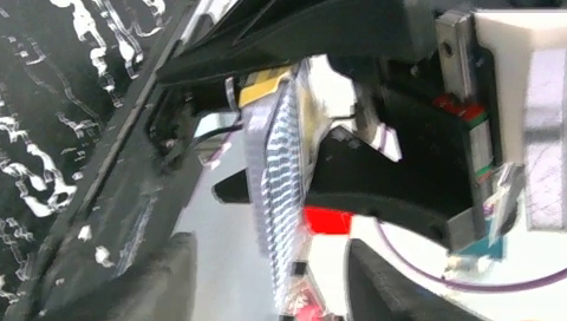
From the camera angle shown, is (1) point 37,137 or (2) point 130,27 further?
(2) point 130,27

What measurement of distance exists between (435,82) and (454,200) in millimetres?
48

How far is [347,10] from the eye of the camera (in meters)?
0.17

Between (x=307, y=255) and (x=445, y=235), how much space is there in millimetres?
786

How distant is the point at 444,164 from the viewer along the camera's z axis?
0.664ft

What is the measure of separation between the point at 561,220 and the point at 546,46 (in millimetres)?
50

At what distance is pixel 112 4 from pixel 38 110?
13.9 centimetres

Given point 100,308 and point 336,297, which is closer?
point 100,308

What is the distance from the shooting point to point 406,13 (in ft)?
0.50

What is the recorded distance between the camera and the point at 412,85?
0.20m

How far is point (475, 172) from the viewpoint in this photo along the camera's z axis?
190 millimetres

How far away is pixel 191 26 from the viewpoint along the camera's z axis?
606mm

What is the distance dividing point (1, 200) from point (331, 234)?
2.339 feet

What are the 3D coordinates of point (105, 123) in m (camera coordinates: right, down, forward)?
(-0.161, -0.033, 0.461)

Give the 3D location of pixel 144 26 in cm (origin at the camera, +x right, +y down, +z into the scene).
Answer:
(-14.0, -13.5, 51.7)

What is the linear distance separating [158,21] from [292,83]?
1.307 feet

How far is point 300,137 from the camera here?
20.6cm

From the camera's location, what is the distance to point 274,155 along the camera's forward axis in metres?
0.17

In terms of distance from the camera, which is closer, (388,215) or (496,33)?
(496,33)

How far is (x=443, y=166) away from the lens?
0.20 m

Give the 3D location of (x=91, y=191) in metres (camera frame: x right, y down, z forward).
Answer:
(-0.168, 0.028, 0.444)

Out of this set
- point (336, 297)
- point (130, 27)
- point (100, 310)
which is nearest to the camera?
point (100, 310)

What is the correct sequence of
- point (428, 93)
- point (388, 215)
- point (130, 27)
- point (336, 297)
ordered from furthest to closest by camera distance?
point (336, 297)
point (130, 27)
point (388, 215)
point (428, 93)
